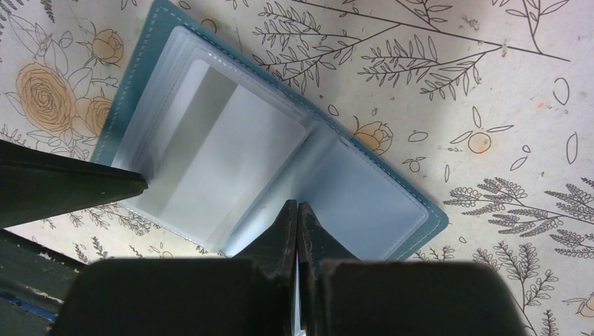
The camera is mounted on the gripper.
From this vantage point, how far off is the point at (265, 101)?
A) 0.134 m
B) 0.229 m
A)
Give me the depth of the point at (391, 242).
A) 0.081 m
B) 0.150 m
B)
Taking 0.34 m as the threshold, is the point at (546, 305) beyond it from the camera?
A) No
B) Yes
A)
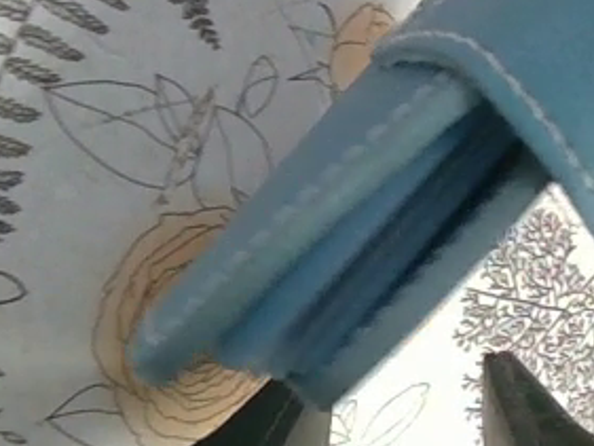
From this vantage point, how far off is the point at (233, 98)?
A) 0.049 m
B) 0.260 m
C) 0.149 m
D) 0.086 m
C)
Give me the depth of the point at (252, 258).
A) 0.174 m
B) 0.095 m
B)
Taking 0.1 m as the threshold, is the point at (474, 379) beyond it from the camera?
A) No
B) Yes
B)
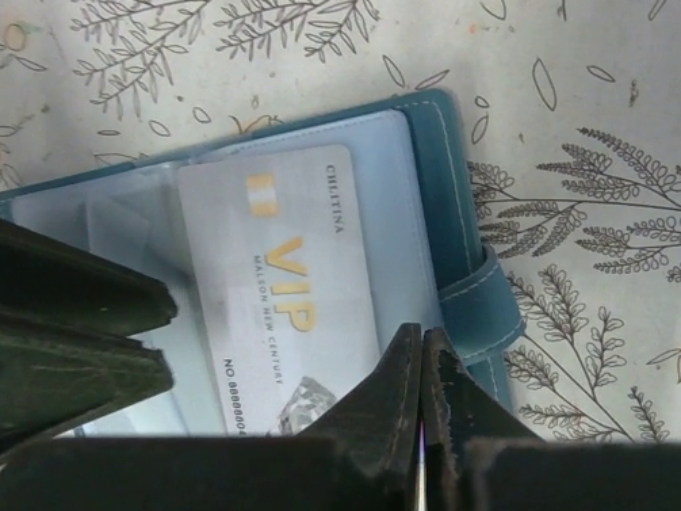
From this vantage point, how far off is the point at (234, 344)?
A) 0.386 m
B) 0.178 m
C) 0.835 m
B)
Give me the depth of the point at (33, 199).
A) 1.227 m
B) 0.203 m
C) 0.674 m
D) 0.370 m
B)
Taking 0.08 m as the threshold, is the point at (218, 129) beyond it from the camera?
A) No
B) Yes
B)
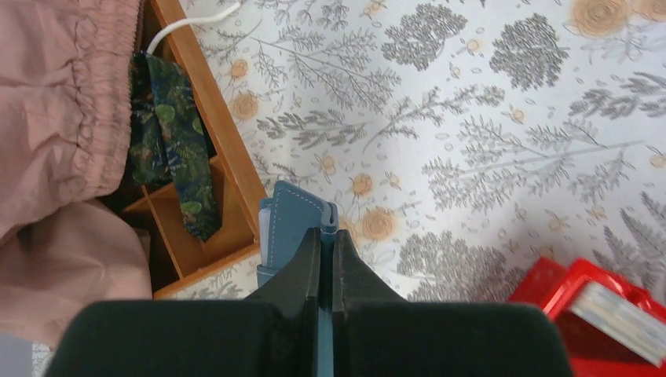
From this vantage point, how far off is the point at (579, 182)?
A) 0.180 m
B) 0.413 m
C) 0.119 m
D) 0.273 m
D)
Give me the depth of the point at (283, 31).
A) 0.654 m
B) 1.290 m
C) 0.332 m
C)
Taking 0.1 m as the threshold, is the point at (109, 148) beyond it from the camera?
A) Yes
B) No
A)
